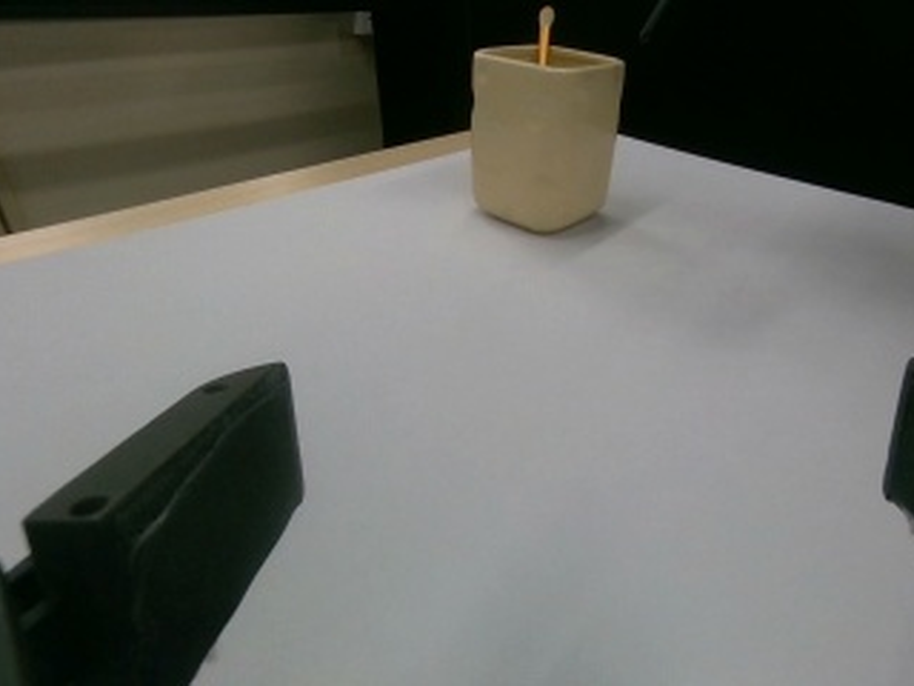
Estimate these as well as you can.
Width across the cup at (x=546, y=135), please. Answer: 9.6 centimeters
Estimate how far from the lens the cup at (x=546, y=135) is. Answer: 39.1 centimeters
